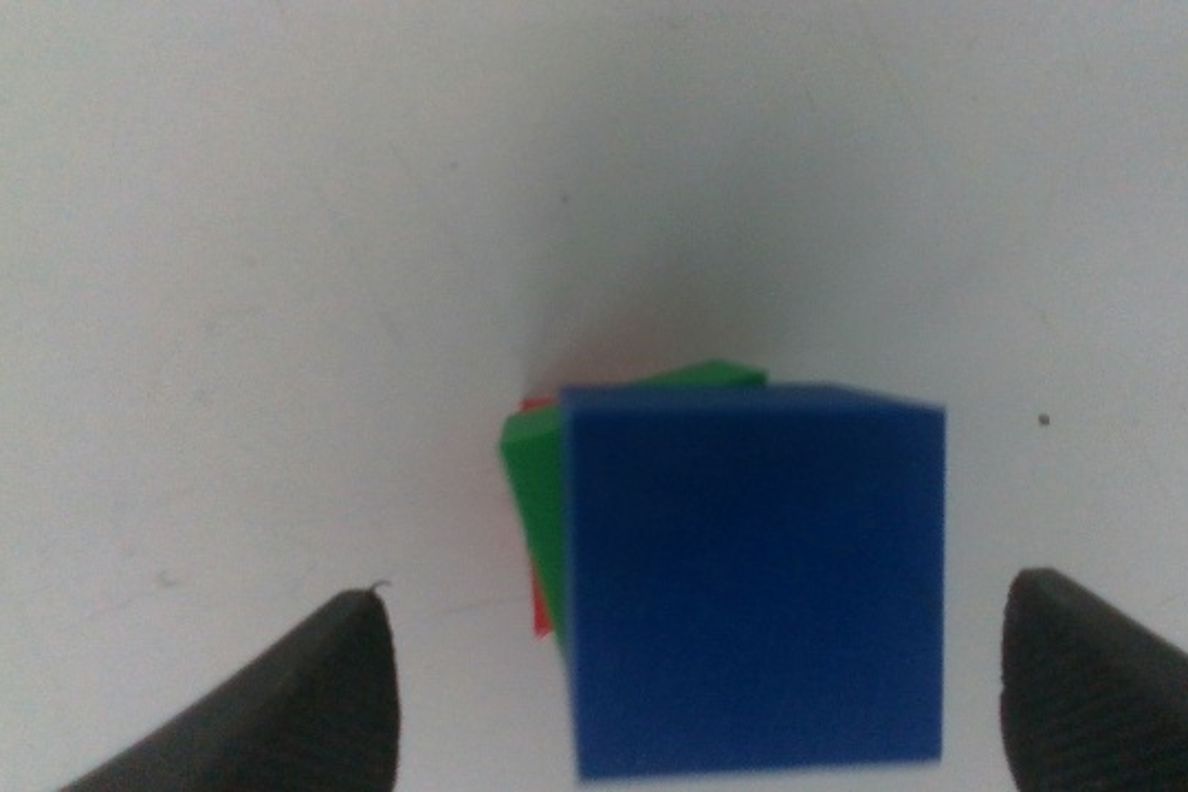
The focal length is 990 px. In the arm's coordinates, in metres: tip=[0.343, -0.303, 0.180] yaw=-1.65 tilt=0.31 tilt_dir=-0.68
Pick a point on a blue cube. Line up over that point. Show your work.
Blue cube: at (753, 493)
Where the gripper would land: (679, 617)
Offset right in the image ≈ 0.011 m
Offset up in the image ≈ 0.016 m
Image right, in the arm's axes = (cos(yaw), sin(yaw)) = (cos(-1.65), sin(-1.65)) = (-0.079, -0.997)
Image up, in the arm's axes = (-sin(yaw), cos(yaw)) = (0.997, -0.079)
Move = offset right × image right + offset up × image up = 0.011 × (-0.079, -0.997) + 0.016 × (0.997, -0.079) = (0.015, -0.012) m
New position = tip + move = (0.343, -0.303) + (0.015, -0.012) = (0.358, -0.315) m
Length of the move = √(0.015² + (-0.012)²) = 0.019 m
Lined up to begin with (within 0.02 m)? 0.019 < 0.02, so yes
